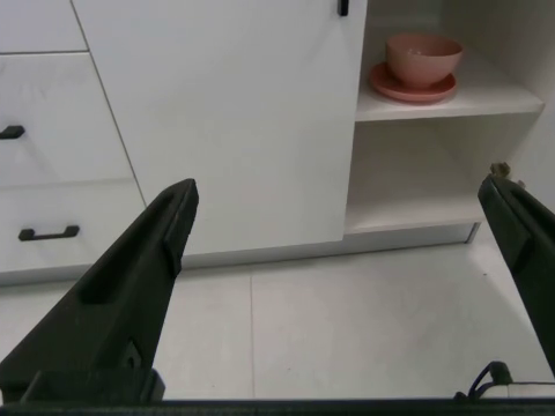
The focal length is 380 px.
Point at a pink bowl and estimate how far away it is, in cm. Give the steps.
Location: (424, 57)
Edge pixels: (386, 61), (458, 61)
Size in pixels = 458 - 386 = 72 px
True size ~ 13.1 cm
Depth = focal length * true size / size in pixels = 380 * 13.1 / 72 = 69.1 cm
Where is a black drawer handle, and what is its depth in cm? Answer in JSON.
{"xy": [27, 236], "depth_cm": 70.9}
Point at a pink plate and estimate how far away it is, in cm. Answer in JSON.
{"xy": [383, 81], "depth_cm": 73.7}
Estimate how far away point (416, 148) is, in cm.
105.8
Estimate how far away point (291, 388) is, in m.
0.71
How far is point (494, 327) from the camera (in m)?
0.83
